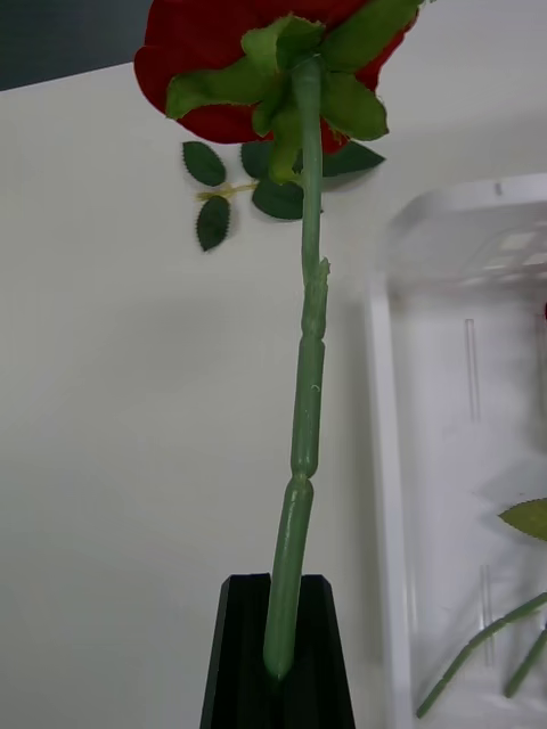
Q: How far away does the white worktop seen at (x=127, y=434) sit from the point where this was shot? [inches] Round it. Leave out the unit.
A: 15
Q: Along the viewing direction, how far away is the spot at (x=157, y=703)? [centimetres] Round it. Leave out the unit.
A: 38
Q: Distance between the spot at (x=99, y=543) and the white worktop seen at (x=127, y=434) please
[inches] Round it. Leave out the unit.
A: 4
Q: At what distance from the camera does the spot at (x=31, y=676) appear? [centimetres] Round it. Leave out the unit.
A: 41
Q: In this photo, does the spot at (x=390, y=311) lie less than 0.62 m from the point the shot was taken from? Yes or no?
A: yes
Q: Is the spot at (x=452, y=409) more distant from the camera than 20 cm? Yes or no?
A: yes
